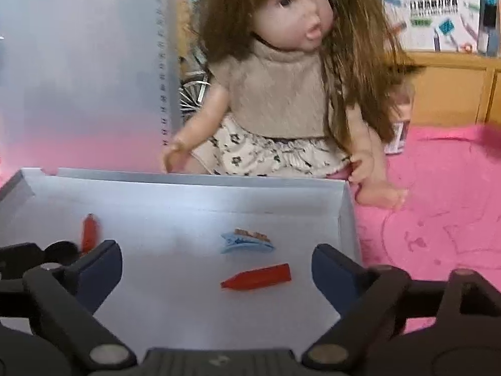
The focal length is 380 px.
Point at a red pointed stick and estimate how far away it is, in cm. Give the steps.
Pixel: (262, 277)
Edge pixels: (220, 286), (290, 272)
Size in pixels = √((290 − 220)² + (286 − 272)²) = 71 px
Actual size ≈ 4.6 cm
Depth = focal length × actual size ÷ size in pixels = 380 × 4.6 ÷ 71 = 24.6 cm
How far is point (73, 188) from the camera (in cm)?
32.2
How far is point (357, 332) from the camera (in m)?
0.06
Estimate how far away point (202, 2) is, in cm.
29.5
